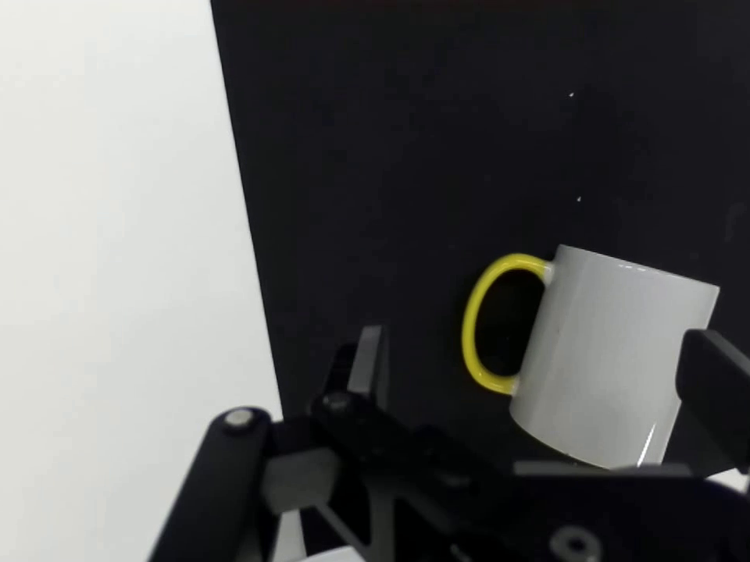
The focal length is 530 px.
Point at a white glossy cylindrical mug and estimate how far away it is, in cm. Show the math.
Pixel: (595, 403)
Edges: (544, 442), (607, 256)
Apparent size = √((607 − 544)² + (442 − 256)²) = 196 px
True size ≈ 9.6 cm
Distance from the camera = focal length × true size ÷ apparent size = 530 × 9.6 ÷ 196 = 26.0 cm
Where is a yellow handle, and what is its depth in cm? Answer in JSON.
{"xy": [512, 262], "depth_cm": 28.2}
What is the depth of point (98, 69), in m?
0.23
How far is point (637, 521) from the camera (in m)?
0.08
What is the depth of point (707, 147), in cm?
32.5
